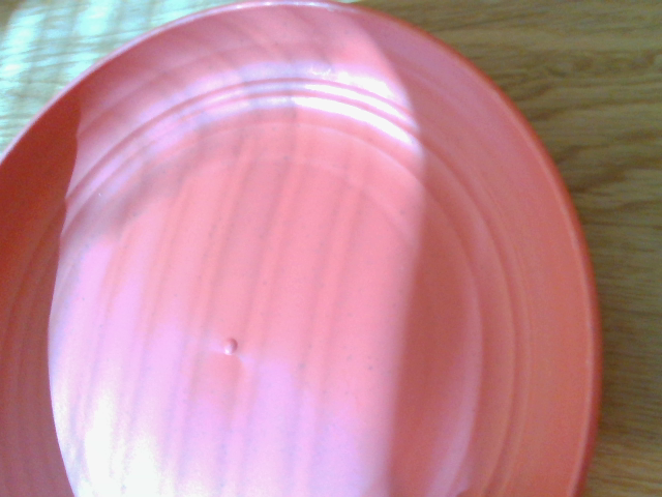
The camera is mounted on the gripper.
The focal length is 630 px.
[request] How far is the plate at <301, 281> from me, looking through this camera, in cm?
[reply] Its depth is about 18.4 cm.
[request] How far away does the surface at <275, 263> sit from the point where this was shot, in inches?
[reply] It's roughly 7.4 in from the lens.
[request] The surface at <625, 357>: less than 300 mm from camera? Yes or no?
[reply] Yes.
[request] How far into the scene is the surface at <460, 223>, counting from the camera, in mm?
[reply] Looks like 171 mm.
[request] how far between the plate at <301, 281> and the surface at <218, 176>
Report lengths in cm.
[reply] ~4.7 cm
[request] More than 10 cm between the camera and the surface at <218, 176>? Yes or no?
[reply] Yes.
